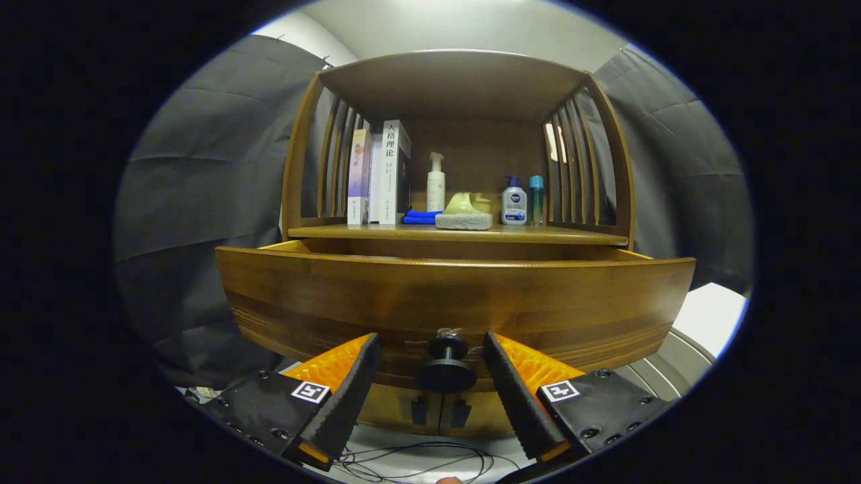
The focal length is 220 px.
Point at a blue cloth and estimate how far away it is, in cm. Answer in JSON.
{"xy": [414, 214], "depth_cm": 44.8}
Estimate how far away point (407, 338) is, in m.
0.148
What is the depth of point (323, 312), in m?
0.150
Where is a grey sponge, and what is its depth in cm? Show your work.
Location: (455, 220)
Endpoints: (435, 221), (492, 221)
Apparent size = 492 − 435 = 57 px
Physical size ≈ 7.7 cm
Depth = focal length × physical size ÷ apparent size = 220 × 7.7 ÷ 57 = 29.7 cm
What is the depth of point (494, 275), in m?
0.134
